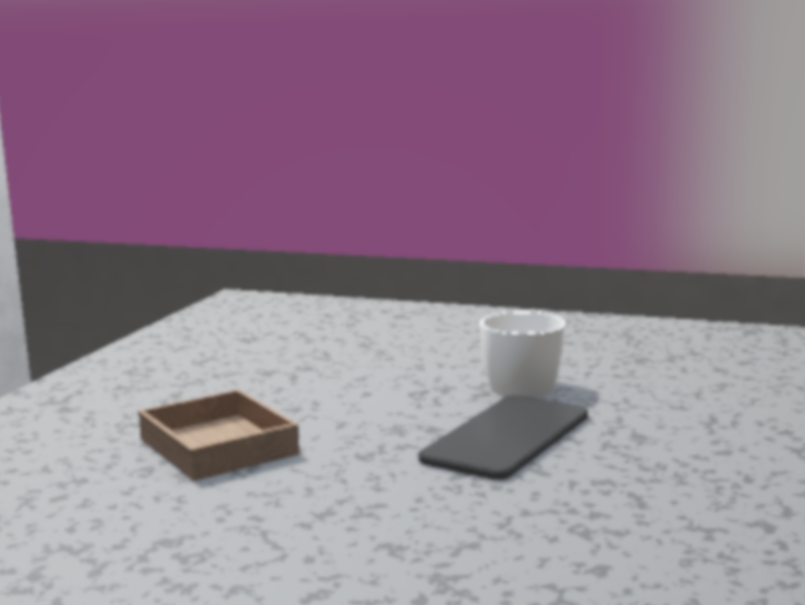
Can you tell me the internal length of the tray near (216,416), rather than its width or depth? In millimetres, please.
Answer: 97 millimeters
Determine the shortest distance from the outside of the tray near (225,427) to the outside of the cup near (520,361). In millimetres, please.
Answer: 198 millimeters
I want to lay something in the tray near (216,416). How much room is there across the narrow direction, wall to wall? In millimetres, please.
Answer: 81 millimeters
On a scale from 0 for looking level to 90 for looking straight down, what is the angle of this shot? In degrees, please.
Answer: 14 degrees
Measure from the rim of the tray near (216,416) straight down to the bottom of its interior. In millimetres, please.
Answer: 22 millimeters
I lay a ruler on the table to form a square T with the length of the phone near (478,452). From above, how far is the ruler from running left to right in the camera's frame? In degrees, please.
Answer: 32 degrees
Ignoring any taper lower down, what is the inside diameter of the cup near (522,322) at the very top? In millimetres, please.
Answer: 69 millimeters
